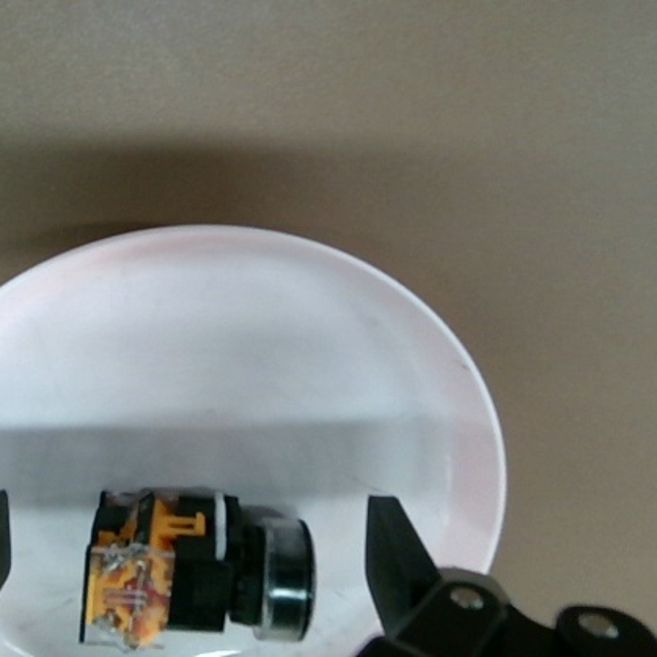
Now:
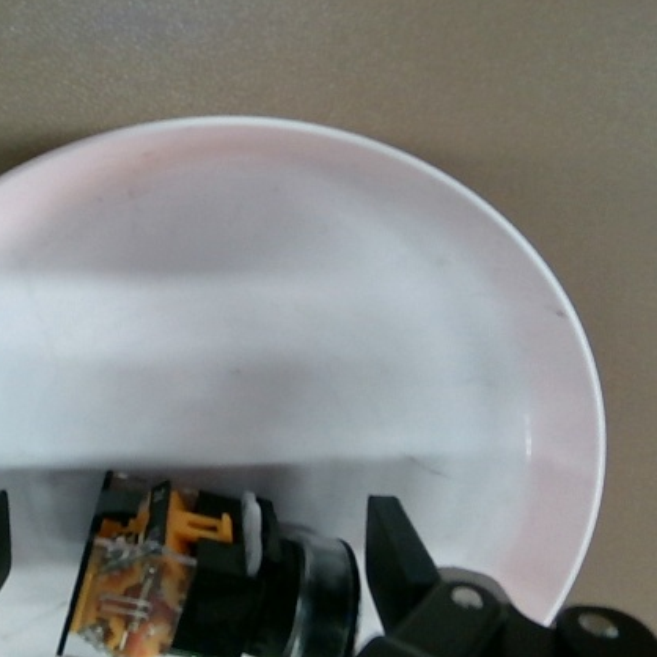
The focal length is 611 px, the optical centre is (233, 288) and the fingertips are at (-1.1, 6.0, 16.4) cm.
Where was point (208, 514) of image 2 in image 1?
[185, 515]
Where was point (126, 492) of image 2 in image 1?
[117, 507]
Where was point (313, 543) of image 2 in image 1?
[274, 524]
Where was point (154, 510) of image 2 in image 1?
[141, 517]
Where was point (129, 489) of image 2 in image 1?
[120, 504]
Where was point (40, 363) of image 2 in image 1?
[51, 406]
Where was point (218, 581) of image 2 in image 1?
[200, 569]
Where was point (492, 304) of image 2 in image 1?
[412, 352]
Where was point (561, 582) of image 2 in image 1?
[488, 544]
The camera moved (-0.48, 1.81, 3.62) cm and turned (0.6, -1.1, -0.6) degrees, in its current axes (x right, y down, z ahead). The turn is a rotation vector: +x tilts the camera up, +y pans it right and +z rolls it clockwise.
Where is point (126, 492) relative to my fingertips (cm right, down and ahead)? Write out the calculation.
Match in image 1: (117, 507)
Lens distortion: small
Corrected for the turn = (117, 507) rotated by (-0.6, 1.1, 0.6) degrees = (126, 512)
Parallax in y = 512 - 492 = 20 px
Pixels from centre = 512 - 288 = 224 px
Depth = (focal length * move down - pixels from centre * move ahead) / parallax = (611 * 1.81 - 224 * 3.62) / 20 = (1105.91 - 810.88) / 20 = 295.03 / 20 = 14.8 cm
Right of the camera = (x - centre x) * depth / focal length = (126 - 233) * 14.8 / 611 = -2.6 cm
Down from the camera = (y - centre y) * depth / focal length = (492 - 288) * 14.8 / 611 = 4.9 cm
Offset = (right, down, depth) - fingertips = (-2.6, 4.9, 14.8) - (-1.1, 6.0, 16.4) = (-1.5, -1.1, -1.6) cm
If I closed now, would that point be between the fingertips? maybe
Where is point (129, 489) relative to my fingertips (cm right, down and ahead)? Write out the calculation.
Match in image 1: (120, 504)
Lens distortion: small
Corrected for the turn = (120, 504) rotated by (-0.6, 1.1, 0.6) degrees = (129, 509)
Parallax in y = 509 - 489 = 20 px
Pixels from centre = 509 - 288 = 221 px
Depth = (focal length * move down - pixels from centre * move ahead) / parallax = (611 * 1.81 - 221 * 3.62) / 20 = (1105.91 - 800.02) / 20 = 305.89 / 20 = 15.3 cm
Right of the camera = (x - centre x) * depth / focal length = (129 - 233) * 15.3 / 611 = -2.6 cm
Down from the camera = (y - centre y) * depth / focal length = (489 - 288) * 15.3 / 611 = 5.0 cm
Offset = (right, down, depth) - fingertips = (-2.6, 5.0, 15.3) - (-1.1, 6.0, 16.4) = (-1.5, -1.0, -1.1) cm
If I closed now, would that point be between the fingertips? yes
